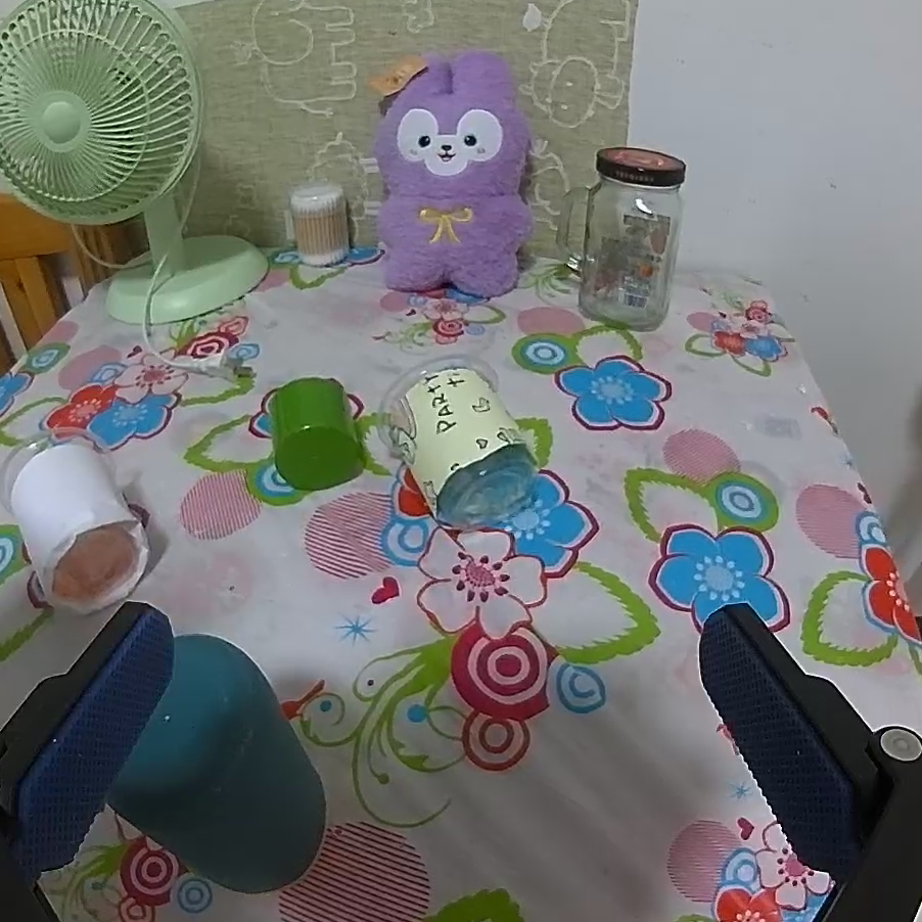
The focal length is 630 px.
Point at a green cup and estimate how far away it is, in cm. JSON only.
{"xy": [314, 432], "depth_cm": 34.6}
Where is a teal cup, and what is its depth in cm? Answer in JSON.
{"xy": [223, 773], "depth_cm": 14.1}
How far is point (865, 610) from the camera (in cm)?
28.0
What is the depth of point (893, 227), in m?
0.527
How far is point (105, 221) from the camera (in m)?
0.478
